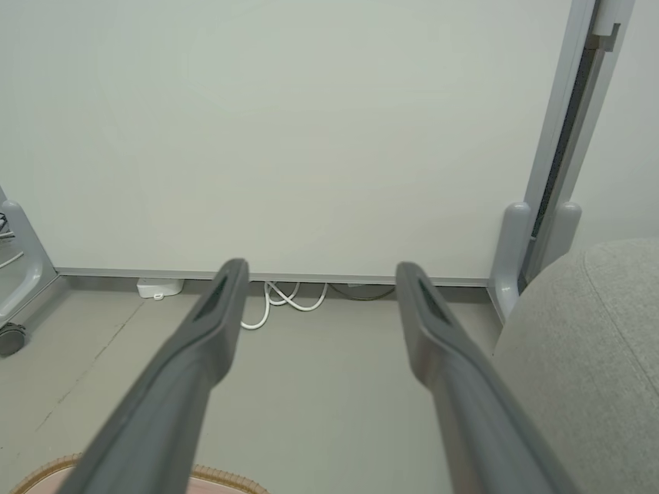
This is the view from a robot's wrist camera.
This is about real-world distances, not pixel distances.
The distance separating the spot at (306, 293) and the spot at (35, 82) is roughly 60.9cm.
The distance separating the spot at (629, 152) and the spot at (179, 469) is roughly 71.5cm.
The distance separating the spot at (574, 217) and the spot at (163, 289) is roughly 82.1cm.
Subtracting the depth of the spot at (635, 121) from that of the spot at (306, 293) gives 28.7cm.
In this photo, of the spot at (179, 469) and the spot at (629, 152), the more distant one is the spot at (629, 152).
